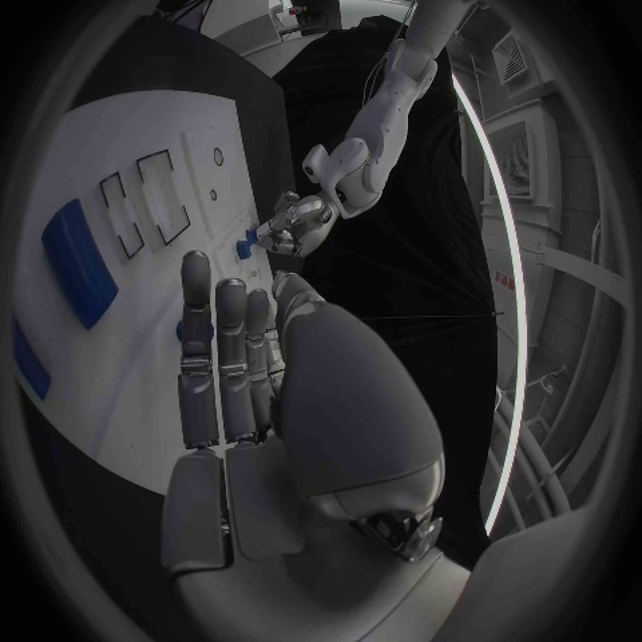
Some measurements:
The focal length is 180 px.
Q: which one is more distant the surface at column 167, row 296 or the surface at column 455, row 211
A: the surface at column 455, row 211
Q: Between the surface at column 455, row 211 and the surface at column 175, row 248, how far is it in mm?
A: approximately 1311 millimetres
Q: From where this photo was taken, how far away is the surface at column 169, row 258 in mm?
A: approximately 140 millimetres
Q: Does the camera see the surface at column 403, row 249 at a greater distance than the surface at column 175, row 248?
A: yes
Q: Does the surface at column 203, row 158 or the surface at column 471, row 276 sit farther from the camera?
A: the surface at column 471, row 276
